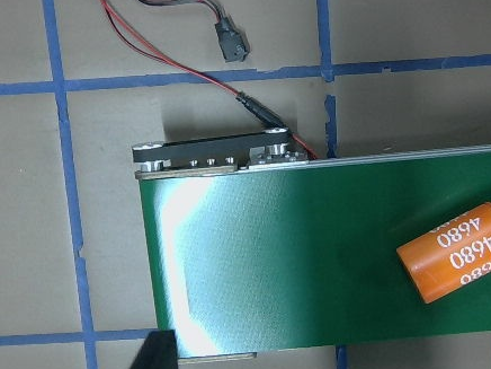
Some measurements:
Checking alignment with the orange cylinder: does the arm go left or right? right
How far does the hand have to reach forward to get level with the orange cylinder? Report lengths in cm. 23.6
